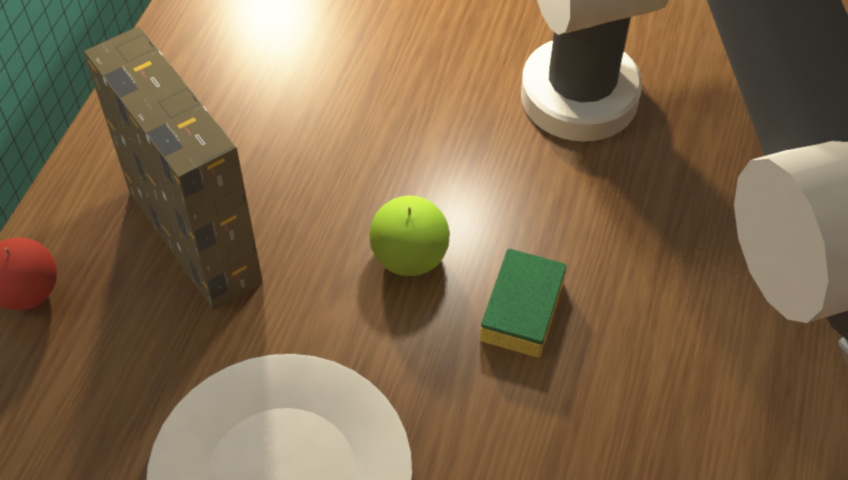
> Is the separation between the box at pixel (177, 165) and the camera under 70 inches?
yep
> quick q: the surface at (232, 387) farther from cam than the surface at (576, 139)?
nope
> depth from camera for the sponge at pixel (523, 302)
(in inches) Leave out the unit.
42.8
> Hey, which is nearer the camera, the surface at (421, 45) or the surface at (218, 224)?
surface at (218, 224)
